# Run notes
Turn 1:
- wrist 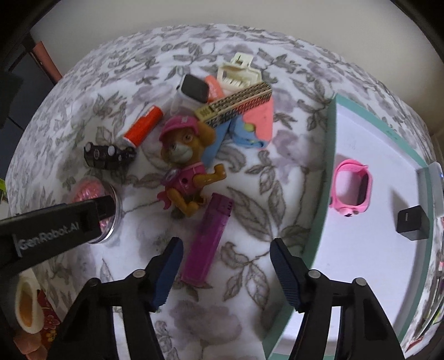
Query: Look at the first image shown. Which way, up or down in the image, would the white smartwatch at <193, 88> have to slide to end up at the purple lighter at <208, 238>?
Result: Down
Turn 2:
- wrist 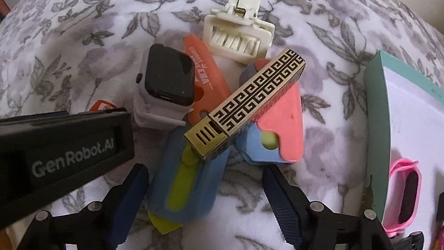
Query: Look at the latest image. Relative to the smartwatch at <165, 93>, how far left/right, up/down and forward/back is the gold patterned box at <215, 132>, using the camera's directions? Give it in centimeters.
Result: 2.5 cm to the right / 1.9 cm down / 0.9 cm back
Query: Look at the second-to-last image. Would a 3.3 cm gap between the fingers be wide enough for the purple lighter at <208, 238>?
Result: Yes
